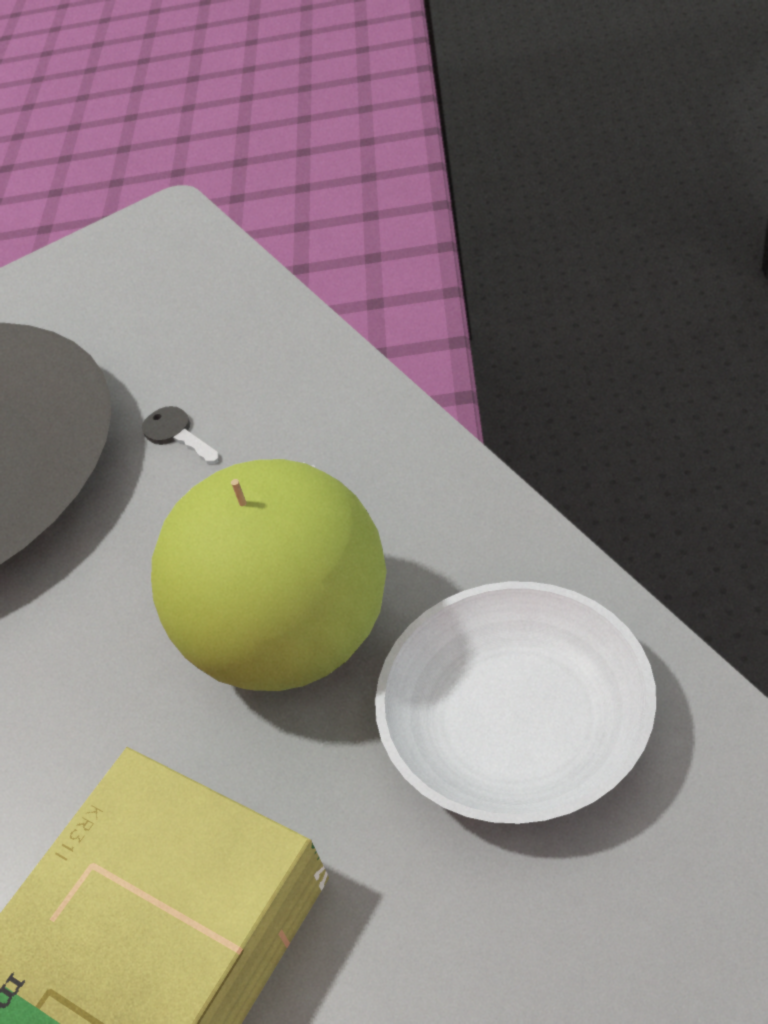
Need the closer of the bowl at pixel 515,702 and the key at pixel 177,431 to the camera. The bowl is closer.
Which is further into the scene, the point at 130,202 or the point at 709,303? The point at 709,303 is farther.
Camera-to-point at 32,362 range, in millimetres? About 522 mm from the camera.
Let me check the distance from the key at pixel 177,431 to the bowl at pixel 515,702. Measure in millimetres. They're about 204 mm apart.
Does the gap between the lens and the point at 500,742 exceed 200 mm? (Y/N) Y.
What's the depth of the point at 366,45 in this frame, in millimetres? 706 mm from the camera.
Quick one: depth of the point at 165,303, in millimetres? Maybe 558 mm.
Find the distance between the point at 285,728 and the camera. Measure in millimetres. I'd say 385 mm.
